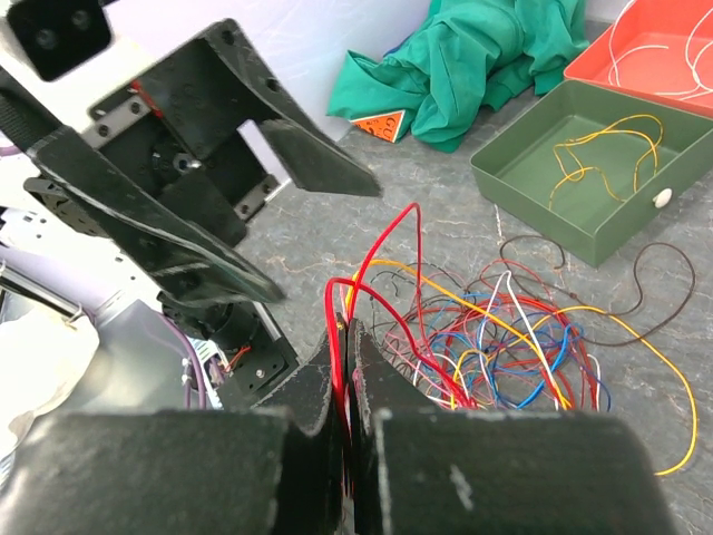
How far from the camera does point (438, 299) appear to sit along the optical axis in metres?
0.536

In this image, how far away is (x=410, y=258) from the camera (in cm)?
59.0

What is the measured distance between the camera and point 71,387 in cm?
73.1

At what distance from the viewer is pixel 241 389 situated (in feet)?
1.880

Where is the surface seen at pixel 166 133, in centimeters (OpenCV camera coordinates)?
(-10.2, -7.3, 23.4)

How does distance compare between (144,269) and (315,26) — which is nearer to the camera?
(144,269)

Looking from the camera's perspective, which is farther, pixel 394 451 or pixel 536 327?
pixel 536 327

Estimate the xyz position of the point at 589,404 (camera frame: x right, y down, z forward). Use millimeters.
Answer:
(221, 127, 405)

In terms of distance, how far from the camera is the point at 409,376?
0.494 meters

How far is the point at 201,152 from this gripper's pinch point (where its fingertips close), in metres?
0.147

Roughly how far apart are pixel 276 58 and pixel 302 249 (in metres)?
0.343

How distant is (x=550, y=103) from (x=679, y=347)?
0.345 m

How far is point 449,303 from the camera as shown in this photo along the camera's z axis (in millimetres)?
526

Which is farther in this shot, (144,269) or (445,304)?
(445,304)

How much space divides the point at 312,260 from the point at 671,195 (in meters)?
0.454

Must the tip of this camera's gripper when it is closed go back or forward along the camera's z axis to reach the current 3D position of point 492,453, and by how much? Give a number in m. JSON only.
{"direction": "back", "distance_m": 0.117}

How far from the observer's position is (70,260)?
0.489 meters

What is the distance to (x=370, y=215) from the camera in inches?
26.24

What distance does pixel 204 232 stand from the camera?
0.197 meters

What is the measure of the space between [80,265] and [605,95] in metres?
0.662

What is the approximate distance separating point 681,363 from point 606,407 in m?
0.077

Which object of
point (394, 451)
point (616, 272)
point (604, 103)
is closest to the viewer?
point (394, 451)

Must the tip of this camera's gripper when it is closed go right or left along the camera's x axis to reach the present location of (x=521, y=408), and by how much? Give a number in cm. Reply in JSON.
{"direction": "right", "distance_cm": 16.7}

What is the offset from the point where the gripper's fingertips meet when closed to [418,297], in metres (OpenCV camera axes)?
(0.081, 0.014, 0.391)

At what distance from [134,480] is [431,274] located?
1.781 ft

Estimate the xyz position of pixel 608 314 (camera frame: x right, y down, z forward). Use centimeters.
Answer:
(26.0, 4.7, 44.2)

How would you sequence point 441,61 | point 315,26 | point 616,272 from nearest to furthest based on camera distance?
point 616,272, point 441,61, point 315,26
